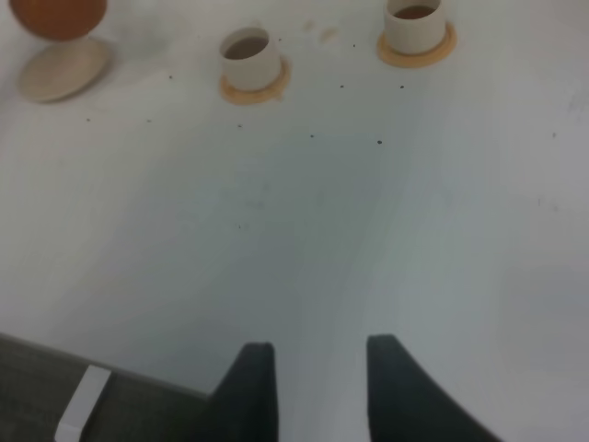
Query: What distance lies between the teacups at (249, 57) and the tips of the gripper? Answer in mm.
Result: roughly 448 millimetres
